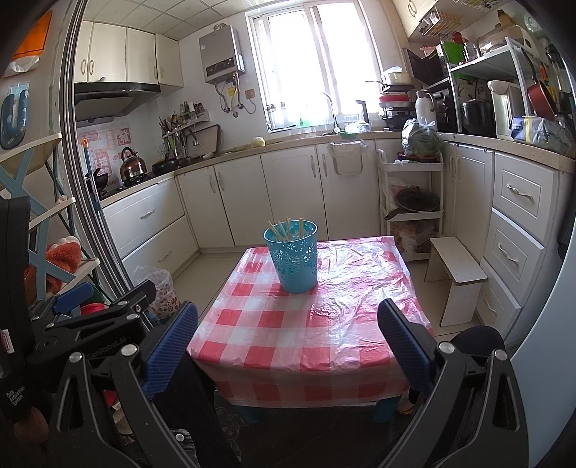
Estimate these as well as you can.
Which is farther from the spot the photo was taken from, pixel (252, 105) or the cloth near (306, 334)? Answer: Pixel (252, 105)
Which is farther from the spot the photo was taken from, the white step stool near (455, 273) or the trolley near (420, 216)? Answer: The trolley
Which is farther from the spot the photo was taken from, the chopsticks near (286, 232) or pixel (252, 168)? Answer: Pixel (252, 168)
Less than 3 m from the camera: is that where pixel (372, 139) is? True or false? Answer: True
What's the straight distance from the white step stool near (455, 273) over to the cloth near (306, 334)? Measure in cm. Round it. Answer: 70 cm
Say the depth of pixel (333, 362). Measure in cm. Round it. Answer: 35 cm
